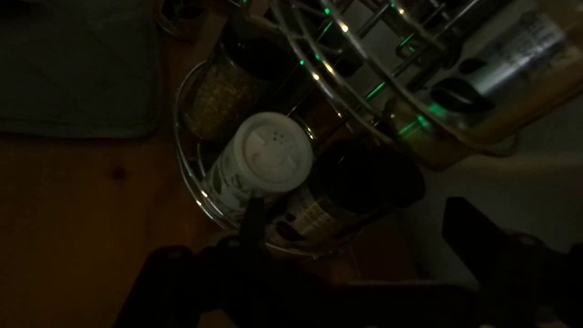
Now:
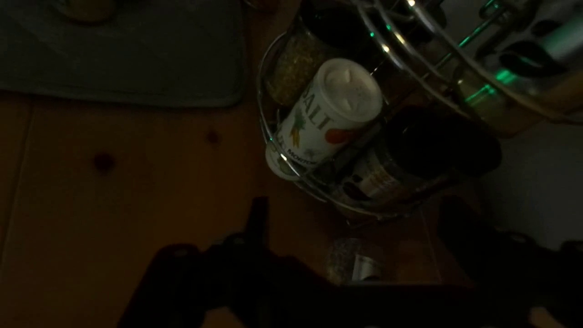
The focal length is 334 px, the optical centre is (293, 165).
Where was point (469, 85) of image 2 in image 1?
[400, 119]
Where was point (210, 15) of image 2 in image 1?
[118, 38]
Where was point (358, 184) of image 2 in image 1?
[291, 223]
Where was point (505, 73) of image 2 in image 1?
[436, 107]
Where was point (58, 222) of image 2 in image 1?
out of view
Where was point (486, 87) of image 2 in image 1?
[419, 120]
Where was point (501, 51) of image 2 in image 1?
[431, 87]
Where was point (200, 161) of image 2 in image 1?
[102, 204]
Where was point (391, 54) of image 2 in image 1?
[321, 82]
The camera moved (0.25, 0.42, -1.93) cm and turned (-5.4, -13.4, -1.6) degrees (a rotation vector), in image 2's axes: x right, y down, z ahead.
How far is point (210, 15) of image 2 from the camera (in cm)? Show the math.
Same point in image 1: (118, 38)
Lens distortion: small
Corrected for the turn = (118, 38) rotated by (5.4, 13.4, 1.6) degrees = (207, 10)
Parallax in y = 10 - 15 = -5 px, too small to triangulate
Depth by eye ≈ 30.0 cm
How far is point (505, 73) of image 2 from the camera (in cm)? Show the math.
Same point in image 1: (436, 107)
Lens distortion: small
Corrected for the turn = (436, 107) rotated by (5.4, 13.4, 1.6) degrees = (548, 69)
Parallax in x = 548 - 505 = 43 px
Pixels from centre = 548 - 293 = 255 px
Depth = (focal length × move right - pixels from centre × move ahead) / parallax = (334 × 0.25 - 255 × (-1.93)) / 43 = (83.5 - (-492.15)) / 43 = 575.65 / 43 = 13.4 cm
